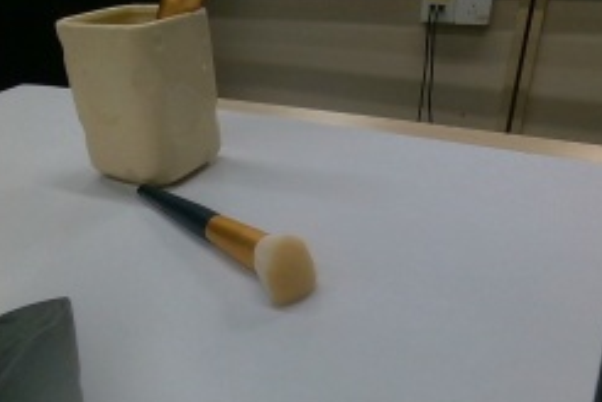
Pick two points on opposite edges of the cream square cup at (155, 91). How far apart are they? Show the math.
True size ≈ 9.6 cm
Edge pixels: (77, 109), (213, 78)
Size in the image = √((213 - 77)² + (109 - 78)²) = 139 px
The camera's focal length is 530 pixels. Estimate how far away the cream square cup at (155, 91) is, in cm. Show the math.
Depth = focal length · true size / size in the image = 530 · 9.6 / 139 = 36.6 cm
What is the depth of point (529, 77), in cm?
135.4
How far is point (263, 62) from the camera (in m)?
1.648
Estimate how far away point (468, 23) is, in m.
1.323
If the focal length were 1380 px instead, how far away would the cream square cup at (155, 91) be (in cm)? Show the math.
Depth = focal length · true size / size in the image = 1380 · 9.6 / 139 = 95.3 cm
